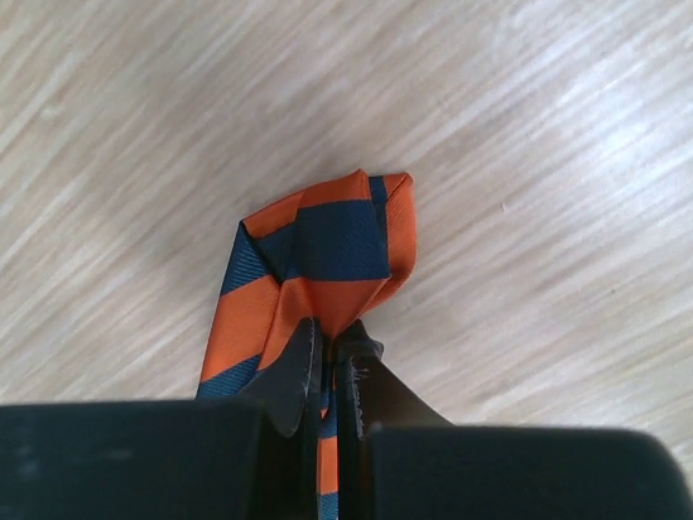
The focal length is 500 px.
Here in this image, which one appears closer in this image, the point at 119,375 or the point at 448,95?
the point at 448,95

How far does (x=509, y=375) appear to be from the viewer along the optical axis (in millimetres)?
151

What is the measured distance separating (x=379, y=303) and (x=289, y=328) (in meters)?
0.03

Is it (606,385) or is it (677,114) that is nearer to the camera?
(677,114)

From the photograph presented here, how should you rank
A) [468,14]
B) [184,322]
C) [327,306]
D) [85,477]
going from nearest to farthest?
1. [85,477]
2. [468,14]
3. [327,306]
4. [184,322]

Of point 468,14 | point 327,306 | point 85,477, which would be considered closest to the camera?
point 85,477

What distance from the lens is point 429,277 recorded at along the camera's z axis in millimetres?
143

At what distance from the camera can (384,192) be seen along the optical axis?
5.29 inches

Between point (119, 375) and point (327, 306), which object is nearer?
point (327, 306)

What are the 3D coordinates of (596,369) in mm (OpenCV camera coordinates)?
(74, 32, 146)

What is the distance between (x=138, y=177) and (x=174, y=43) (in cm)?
3.9

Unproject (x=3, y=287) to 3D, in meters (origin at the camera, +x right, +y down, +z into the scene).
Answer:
(-0.116, 0.009, 0.165)

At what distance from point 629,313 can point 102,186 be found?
15.8 centimetres

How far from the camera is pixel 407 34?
12.3cm

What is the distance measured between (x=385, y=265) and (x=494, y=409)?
0.06 metres

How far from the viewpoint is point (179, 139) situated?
0.457ft

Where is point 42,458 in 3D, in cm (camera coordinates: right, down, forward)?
(-2.0, 1.3, 3.2)

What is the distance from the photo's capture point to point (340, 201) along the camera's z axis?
0.13m

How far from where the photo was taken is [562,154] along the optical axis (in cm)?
12.7

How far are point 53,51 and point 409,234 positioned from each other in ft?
0.36

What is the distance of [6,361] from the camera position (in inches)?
6.91

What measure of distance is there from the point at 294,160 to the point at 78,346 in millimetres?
102

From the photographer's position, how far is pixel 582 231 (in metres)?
0.13
